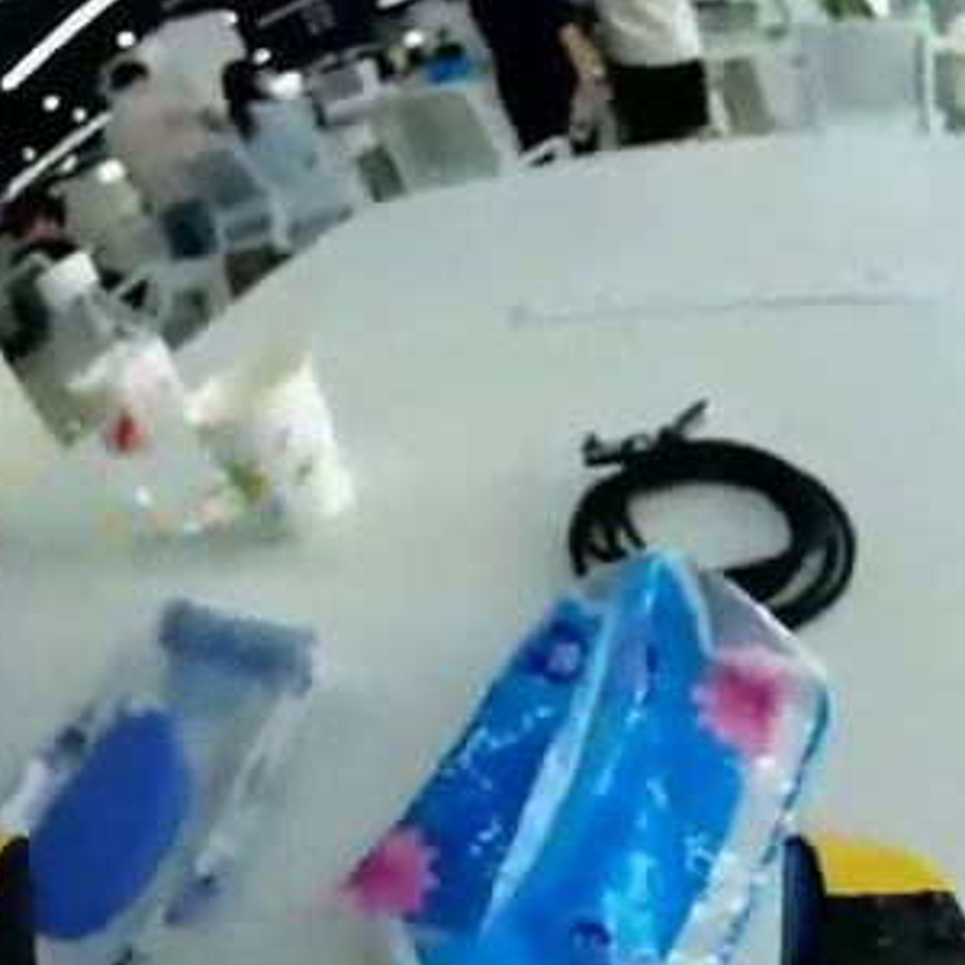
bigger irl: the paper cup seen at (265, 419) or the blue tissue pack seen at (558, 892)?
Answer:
the blue tissue pack
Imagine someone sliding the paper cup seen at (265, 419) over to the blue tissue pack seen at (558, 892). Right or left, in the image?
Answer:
right
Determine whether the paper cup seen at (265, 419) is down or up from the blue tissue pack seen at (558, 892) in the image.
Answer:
up
